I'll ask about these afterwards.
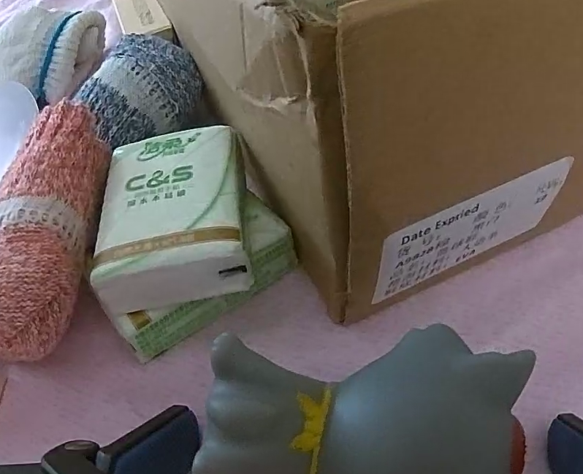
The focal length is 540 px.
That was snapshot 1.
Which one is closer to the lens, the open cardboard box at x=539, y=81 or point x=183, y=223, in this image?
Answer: The open cardboard box at x=539, y=81 is the nearer one.
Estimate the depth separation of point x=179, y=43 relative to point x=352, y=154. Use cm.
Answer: 13.1 cm.
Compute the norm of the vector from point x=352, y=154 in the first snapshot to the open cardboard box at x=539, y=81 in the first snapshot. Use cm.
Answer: About 5.5 cm.
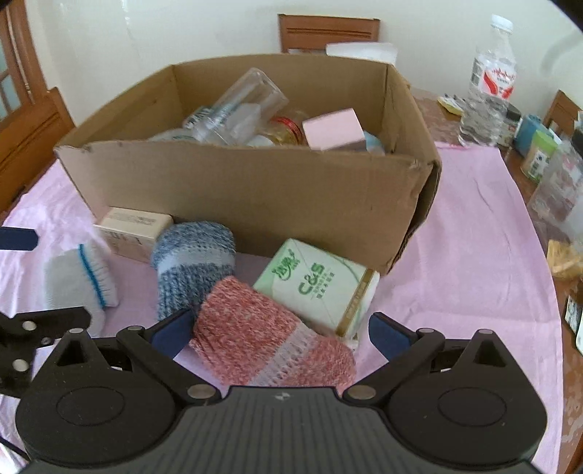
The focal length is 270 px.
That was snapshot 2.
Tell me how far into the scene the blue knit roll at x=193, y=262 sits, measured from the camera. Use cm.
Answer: 16.4 cm.
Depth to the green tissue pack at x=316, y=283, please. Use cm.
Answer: 15.3 cm, roughly.
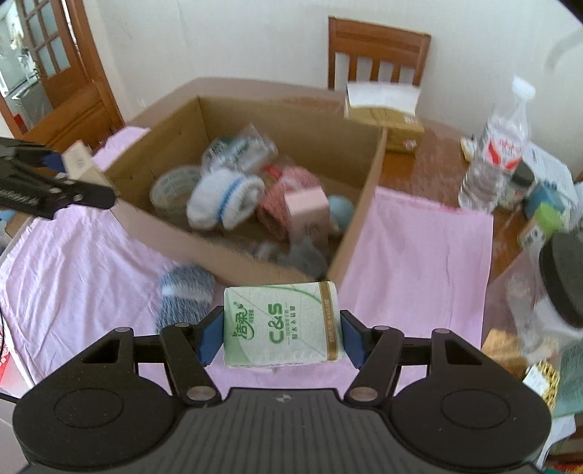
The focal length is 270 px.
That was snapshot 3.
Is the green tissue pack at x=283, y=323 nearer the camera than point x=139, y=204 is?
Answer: Yes
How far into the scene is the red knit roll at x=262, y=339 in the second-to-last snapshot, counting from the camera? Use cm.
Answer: The depth is 12.2 cm.
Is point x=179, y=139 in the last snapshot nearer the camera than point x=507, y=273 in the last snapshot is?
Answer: No
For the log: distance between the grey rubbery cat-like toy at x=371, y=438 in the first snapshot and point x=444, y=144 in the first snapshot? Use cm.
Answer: ~6.9 cm
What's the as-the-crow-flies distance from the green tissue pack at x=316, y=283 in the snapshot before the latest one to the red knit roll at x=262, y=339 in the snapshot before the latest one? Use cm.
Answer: They're about 4.8 cm apart.
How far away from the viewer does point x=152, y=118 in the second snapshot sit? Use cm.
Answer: 29.1 cm.
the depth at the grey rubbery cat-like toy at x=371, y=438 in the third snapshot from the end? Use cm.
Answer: Looks like 10.9 cm.
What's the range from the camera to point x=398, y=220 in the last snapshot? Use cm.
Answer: The depth is 35.1 cm.
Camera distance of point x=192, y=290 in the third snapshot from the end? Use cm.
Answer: Estimated at 15.6 cm.
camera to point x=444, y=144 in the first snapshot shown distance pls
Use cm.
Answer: Roughly 12.4 cm.
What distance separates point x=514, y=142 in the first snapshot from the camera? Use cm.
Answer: Somewhere near 13.5 cm.
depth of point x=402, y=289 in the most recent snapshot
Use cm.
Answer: Somewhere near 29.0 cm.
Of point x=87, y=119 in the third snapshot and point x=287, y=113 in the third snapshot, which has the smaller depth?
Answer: Going with point x=287, y=113 in the third snapshot.
